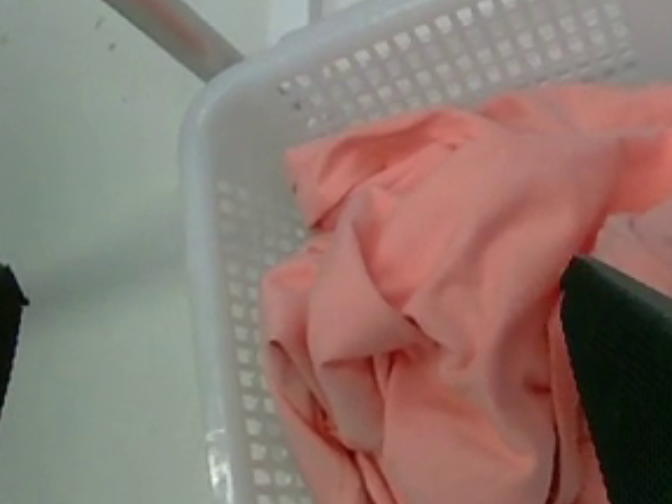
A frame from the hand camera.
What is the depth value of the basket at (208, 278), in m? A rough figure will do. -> 0.41 metres.
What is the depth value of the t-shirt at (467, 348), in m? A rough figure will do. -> 0.33 metres.
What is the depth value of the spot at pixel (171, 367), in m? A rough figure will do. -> 0.53 metres.
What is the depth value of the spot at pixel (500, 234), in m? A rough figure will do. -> 0.35 metres.
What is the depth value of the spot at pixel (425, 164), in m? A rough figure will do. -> 0.41 metres.
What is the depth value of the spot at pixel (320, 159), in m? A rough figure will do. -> 0.43 metres.
